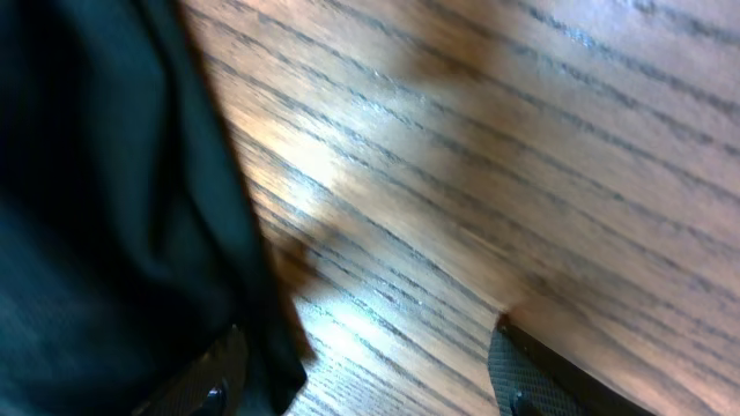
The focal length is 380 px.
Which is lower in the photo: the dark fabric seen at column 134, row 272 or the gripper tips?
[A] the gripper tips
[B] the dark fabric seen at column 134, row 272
A
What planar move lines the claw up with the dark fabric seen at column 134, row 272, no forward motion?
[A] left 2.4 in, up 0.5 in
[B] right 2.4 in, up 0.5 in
A
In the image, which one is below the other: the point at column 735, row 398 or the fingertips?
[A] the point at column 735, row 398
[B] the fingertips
A
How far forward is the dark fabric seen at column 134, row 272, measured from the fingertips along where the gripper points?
0.4 in
